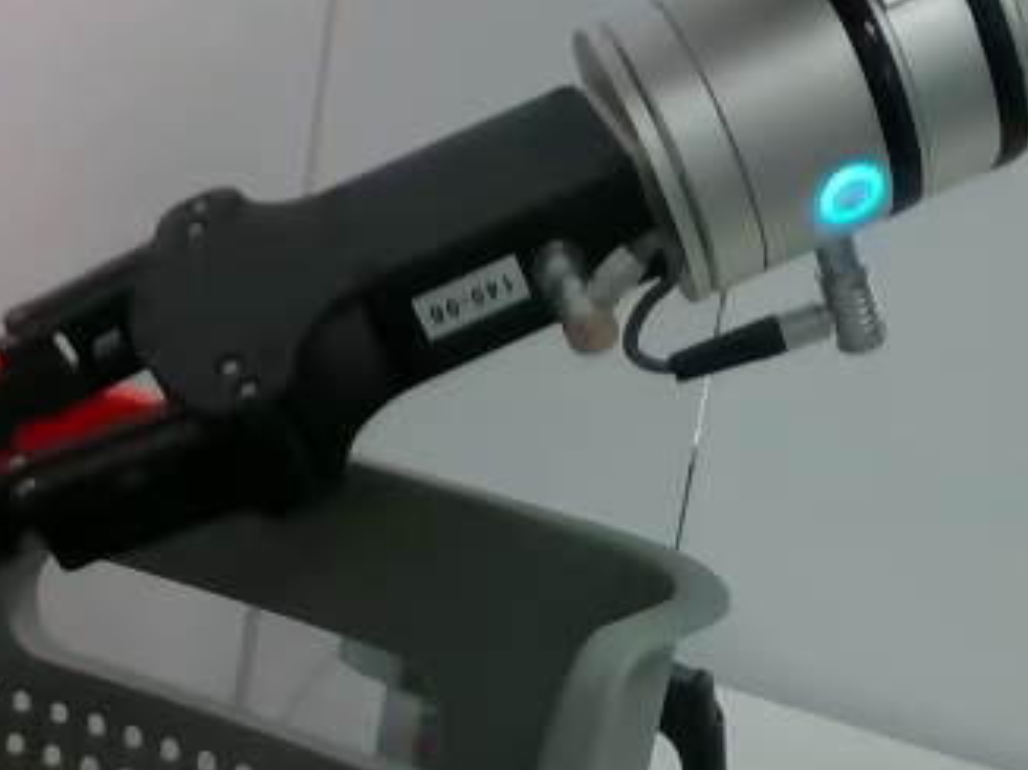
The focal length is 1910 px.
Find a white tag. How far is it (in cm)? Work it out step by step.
Pixel: (476, 303)
Edges: (418, 322), (524, 275)
Size in pixels = √((524 - 418)² + (322 - 275)²) = 116 px
Physical size ≈ 2.3 cm
Depth = focal length · physical size / size in pixels = 1910 · 2.3 / 116 = 37.9 cm
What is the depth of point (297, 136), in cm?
58.6
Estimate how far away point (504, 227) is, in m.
0.38
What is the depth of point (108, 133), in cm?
51.4
